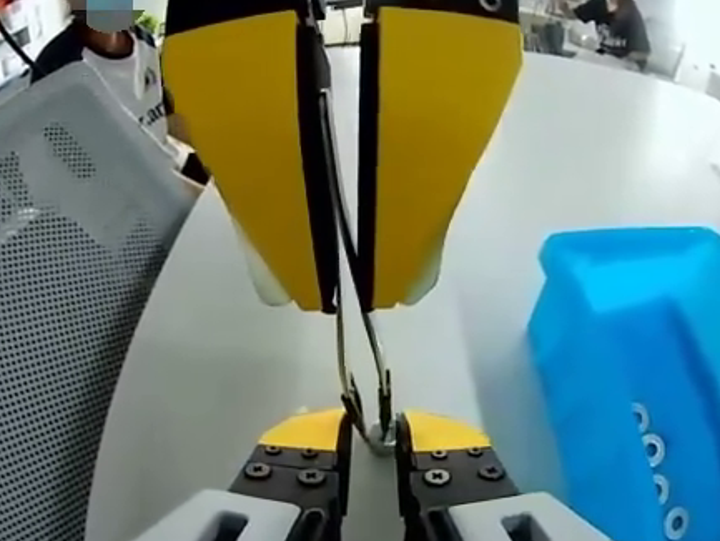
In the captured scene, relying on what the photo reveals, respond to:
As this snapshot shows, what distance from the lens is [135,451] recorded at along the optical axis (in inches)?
4.79

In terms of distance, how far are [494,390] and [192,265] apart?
0.183m

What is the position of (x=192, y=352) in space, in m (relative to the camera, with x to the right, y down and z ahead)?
(-0.085, 0.042, 0.160)

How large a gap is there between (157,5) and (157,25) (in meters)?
0.529

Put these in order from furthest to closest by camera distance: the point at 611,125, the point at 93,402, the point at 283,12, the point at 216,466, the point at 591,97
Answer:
the point at 591,97 → the point at 611,125 → the point at 93,402 → the point at 216,466 → the point at 283,12

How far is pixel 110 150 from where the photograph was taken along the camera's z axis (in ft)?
0.627

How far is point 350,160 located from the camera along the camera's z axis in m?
0.272

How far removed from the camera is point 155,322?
0.174 meters

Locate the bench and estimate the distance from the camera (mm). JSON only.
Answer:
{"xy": [226, 365], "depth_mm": 154}

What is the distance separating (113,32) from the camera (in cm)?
43.0

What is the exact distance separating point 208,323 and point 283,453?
11.2cm

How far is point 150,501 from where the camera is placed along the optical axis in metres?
0.106

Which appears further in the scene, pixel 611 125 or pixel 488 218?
pixel 611 125

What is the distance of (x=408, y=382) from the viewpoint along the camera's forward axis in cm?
14.3

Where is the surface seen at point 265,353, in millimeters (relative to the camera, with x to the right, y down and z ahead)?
(-45, 39, 158)

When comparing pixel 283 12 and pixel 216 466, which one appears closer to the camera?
pixel 283 12

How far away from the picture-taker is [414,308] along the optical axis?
0.170m

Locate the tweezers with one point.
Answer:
[383, 403]

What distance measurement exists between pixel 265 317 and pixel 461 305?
3.85 inches
